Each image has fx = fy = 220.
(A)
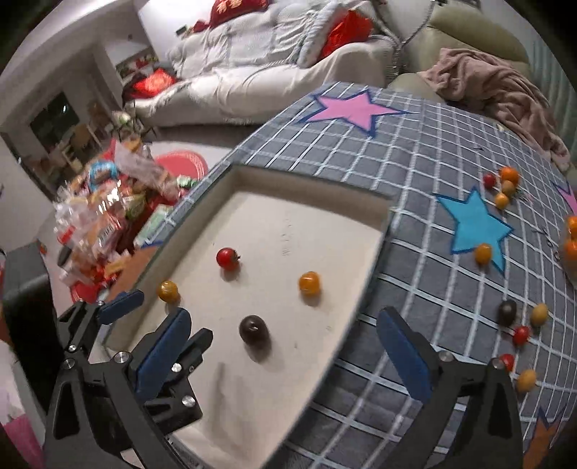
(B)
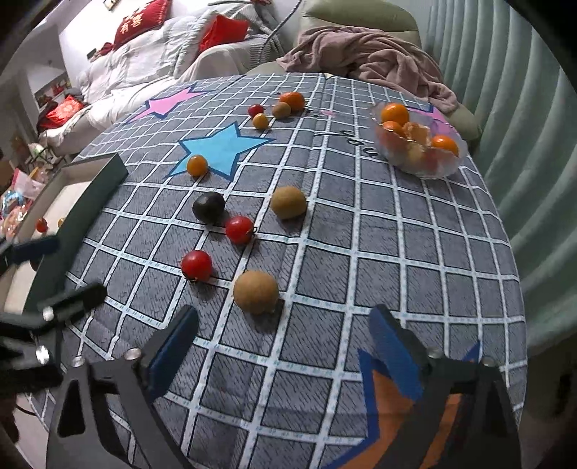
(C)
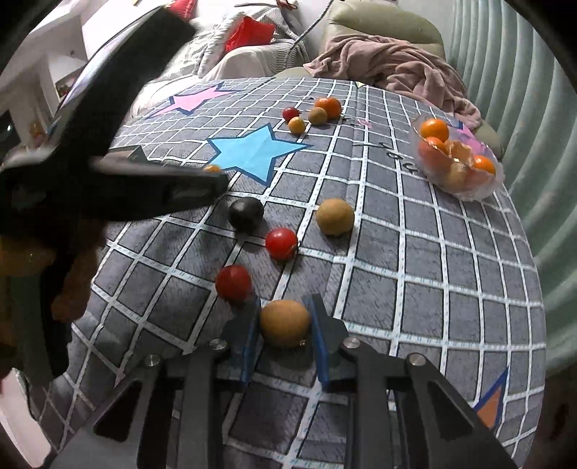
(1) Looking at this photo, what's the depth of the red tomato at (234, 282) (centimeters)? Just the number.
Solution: 12.3
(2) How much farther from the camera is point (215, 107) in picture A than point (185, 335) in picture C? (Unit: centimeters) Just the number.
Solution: 110.5
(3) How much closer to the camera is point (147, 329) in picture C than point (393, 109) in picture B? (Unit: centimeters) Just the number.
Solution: 8.5
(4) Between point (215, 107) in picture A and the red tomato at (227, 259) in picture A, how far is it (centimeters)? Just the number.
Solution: 143.7
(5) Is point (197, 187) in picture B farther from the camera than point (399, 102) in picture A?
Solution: No
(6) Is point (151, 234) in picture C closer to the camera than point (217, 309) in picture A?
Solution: Yes
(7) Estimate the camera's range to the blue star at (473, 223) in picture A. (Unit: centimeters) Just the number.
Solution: 19.3
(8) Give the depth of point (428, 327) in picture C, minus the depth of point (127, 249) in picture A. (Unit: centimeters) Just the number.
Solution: -39.7
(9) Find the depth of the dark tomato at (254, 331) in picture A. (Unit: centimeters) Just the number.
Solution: 16.4
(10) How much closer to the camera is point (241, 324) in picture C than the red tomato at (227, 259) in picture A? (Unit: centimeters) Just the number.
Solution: 12.0
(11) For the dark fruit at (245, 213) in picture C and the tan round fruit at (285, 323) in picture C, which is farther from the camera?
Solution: dark fruit
